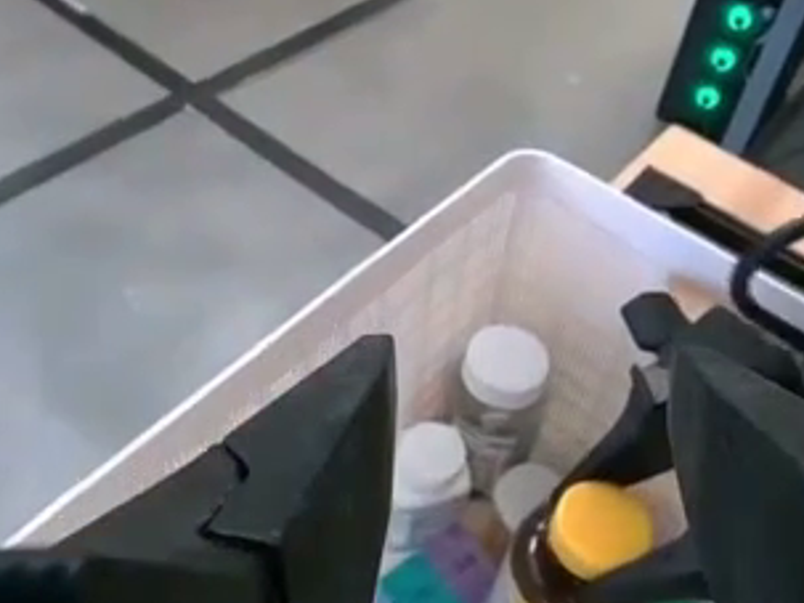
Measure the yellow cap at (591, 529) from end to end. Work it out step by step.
Real size ~ 4.7 cm
Endpoints: (550, 529), (651, 529)
Apparent size = 651 - 550 = 101 px
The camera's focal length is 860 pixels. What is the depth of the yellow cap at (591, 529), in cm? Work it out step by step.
Distance from the camera = focal length * real size / apparent size = 860 * 4.7 / 101 = 40.0 cm
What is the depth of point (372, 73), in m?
2.368
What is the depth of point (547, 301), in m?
0.533
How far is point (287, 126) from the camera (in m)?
2.150
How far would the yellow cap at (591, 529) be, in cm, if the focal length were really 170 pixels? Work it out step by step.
Distance from the camera = focal length * real size / apparent size = 170 * 4.7 / 101 = 7.9 cm
